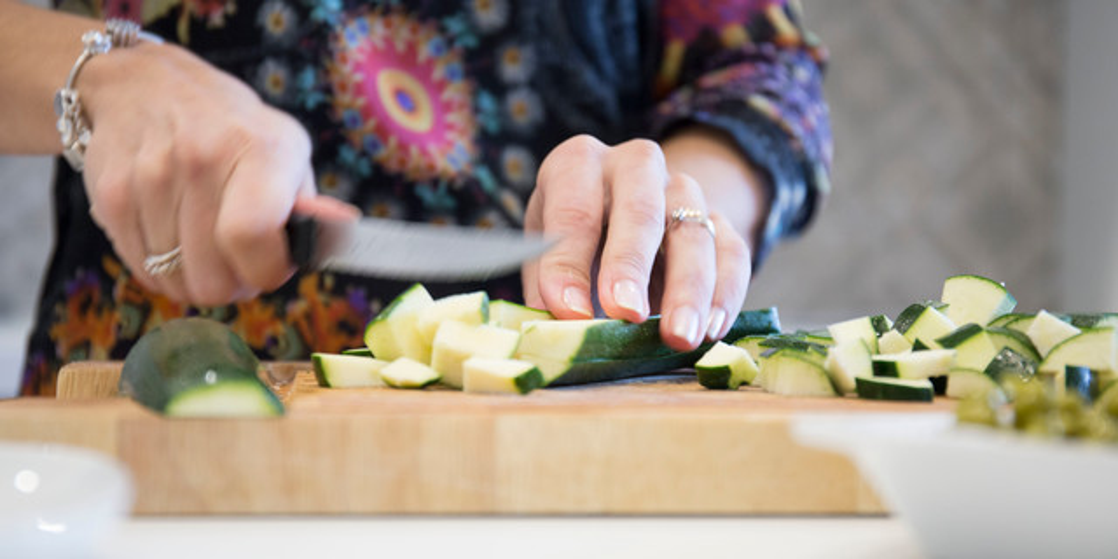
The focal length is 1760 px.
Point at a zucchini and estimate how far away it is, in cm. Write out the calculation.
Pixel: (619, 336)
Edges: (517, 350), (776, 325)
Size in the image = sqrt((776 - 517)^2 + (350 - 325)^2) = 260 px
Real size: about 10.0 cm
Depth = focal length * real size / size in the image = 1760 * 10.0 / 260 = 67.7 cm
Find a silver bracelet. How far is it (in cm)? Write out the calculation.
Pixel: (70, 96)
Edges: (63, 156), (119, 20)
Size in the image = sqrt((119 - 63)^2 + (156 - 20)^2) = 147 px
Real size: about 6.3 cm
Depth = focal length * real size / size in the image = 1760 * 6.3 / 147 = 75.4 cm
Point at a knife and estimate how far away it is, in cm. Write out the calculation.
Pixel: (407, 248)
Edges: (289, 241), (547, 248)
Size in the image = sqrt((547 - 289)^2 + (248 - 241)^2) = 258 px
Real size: about 10.7 cm
Depth = focal length * real size / size in the image = 1760 * 10.7 / 258 = 73.0 cm
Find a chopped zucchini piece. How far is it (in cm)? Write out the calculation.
Pixel: (469, 346)
Edges: (432, 358), (517, 332)
Size in the image = sqrt((517 - 432)^2 + (358 - 332)^2) = 89 px
Real size: about 3.4 cm
Depth = focal length * real size / size in the image = 1760 * 3.4 / 89 = 67.2 cm
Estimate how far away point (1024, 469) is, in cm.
44.4
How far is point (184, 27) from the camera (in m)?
0.871
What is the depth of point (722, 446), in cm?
54.3
